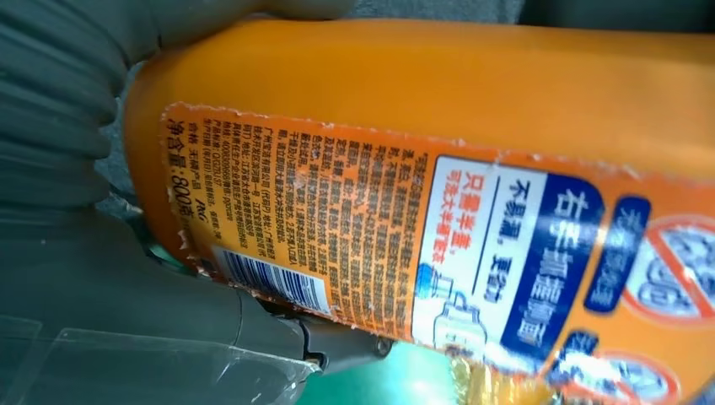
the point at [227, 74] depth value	85 millimeters.
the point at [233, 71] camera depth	84 millimeters.
